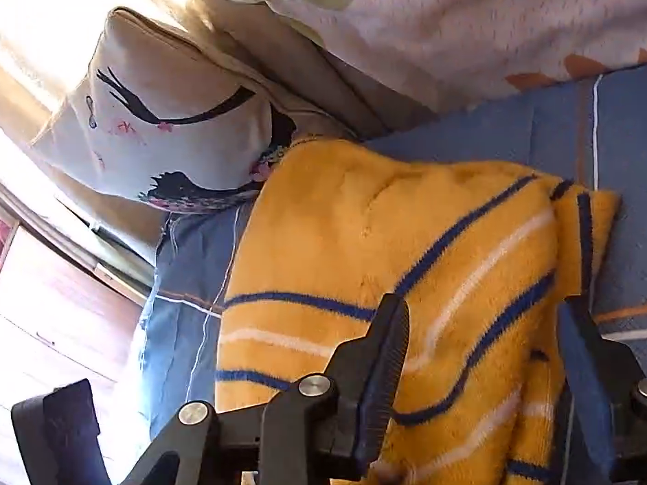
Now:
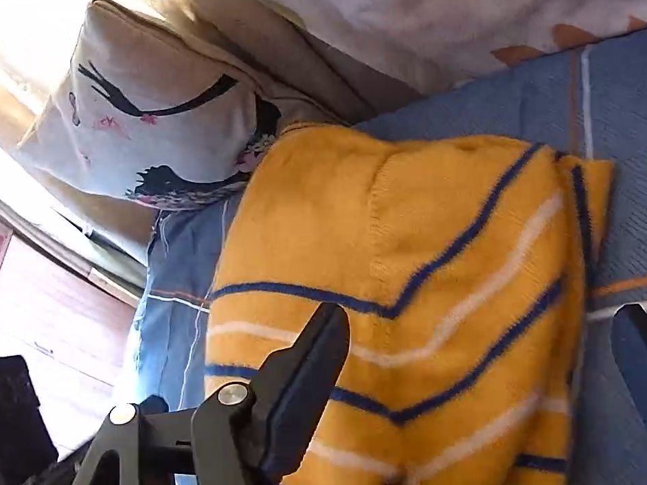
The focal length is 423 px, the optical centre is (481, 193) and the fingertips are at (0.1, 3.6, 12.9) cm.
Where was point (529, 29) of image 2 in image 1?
[542, 58]
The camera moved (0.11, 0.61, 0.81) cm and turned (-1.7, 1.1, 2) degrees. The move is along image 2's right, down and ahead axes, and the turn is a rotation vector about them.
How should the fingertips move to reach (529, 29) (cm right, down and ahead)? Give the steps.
In image 1: (542, 58)
Lens distortion: too large to triangulate
Estimated depth ≈ 22.8 cm
Right of the camera ≈ 2.7 cm
Down from the camera ≈ -9.3 cm
From the fingertips = (right, down, depth) - fingertips = (2.7, -9.3, 22.8) - (0.1, 3.6, 12.9) = (2.6, -12.9, 9.9) cm
Between the fingers? no
